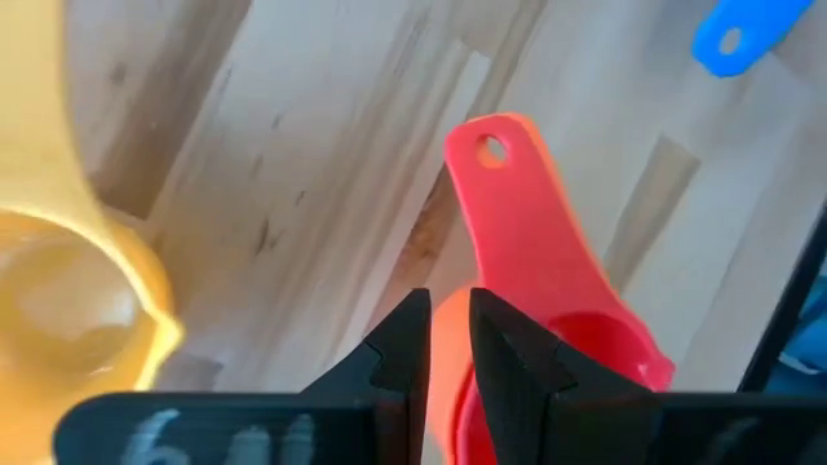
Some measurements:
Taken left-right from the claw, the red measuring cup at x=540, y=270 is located 26 millimetres to the right.
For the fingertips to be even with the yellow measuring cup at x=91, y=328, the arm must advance 25 millimetres.
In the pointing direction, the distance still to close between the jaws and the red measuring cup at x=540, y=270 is 15 millimetres.
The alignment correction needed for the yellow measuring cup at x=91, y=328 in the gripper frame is 121 millimetres to the left and 23 millimetres down.
